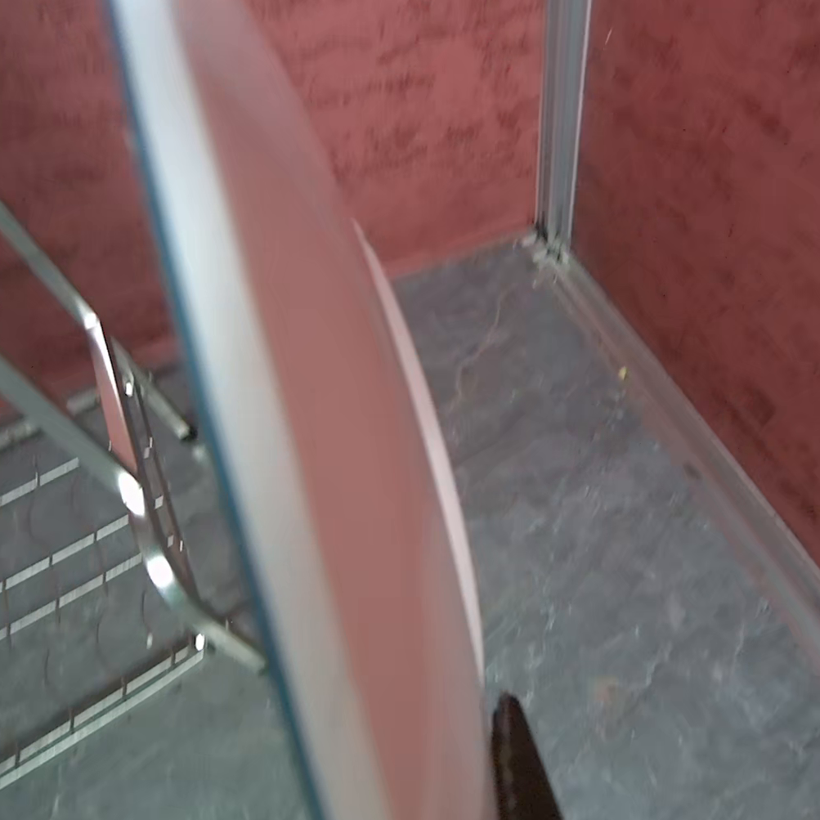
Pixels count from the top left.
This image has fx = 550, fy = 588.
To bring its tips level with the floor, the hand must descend 31.8 cm.
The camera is 42.5 cm above the floor.
